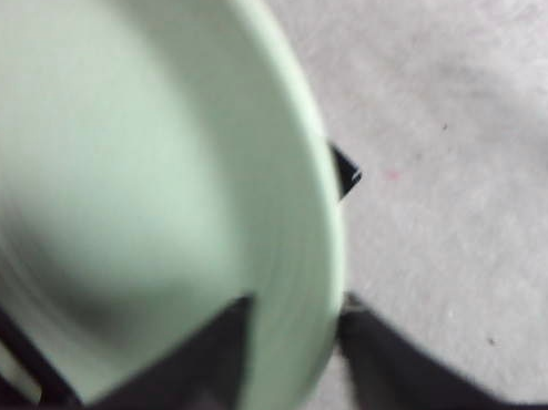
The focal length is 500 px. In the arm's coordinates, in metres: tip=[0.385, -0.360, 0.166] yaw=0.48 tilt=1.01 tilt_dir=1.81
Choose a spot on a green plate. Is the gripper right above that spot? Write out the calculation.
Green plate: at (134, 167)
Spot straight below the gripper: (275, 354)
Offset right in the picture ≈ -0.047 m
Offset up in the picture ≈ 0.053 m
Picture right, in the arm's axes = (cos(yaw), sin(yaw)) = (cos(0.48), sin(0.48)) = (0.887, 0.462)
Picture up, in the arm's axes = (-sin(yaw), cos(yaw)) = (-0.462, 0.887)
Move = offset right × picture right + offset up × picture up = -0.047 × (0.887, 0.462) + 0.053 × (-0.462, 0.887) = (-0.066, 0.025) m
New position = tip + move = (0.385, -0.360) + (-0.066, 0.025) = (0.319, -0.335) m
Length of the move = √((-0.066)² + 0.025²) = 0.071 m
Lined up (within 0.02 m)? 0.071 ≥ 0.02, so no
